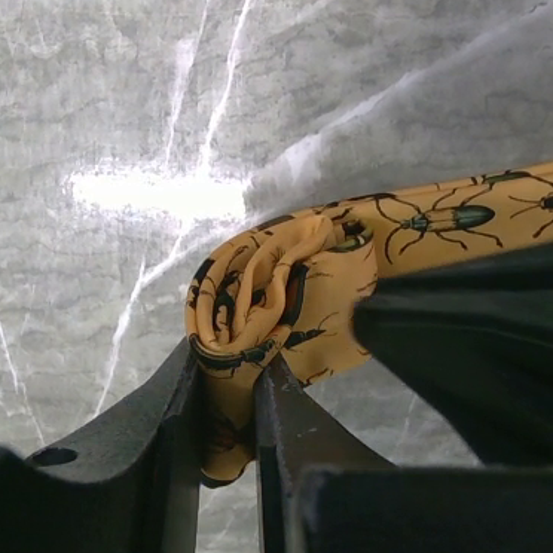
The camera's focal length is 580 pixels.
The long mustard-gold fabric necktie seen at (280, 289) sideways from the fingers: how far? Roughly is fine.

right: 1 centimeter

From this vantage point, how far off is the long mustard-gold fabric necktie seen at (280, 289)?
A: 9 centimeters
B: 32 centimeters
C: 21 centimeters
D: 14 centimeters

D

